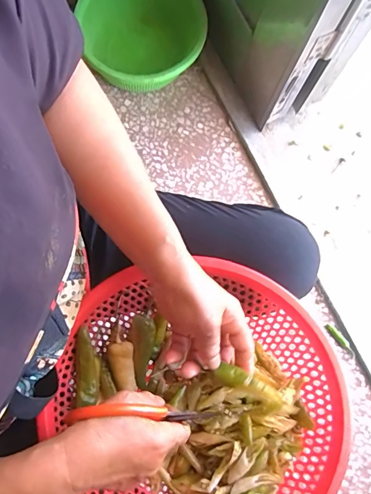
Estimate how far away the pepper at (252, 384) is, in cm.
38.6
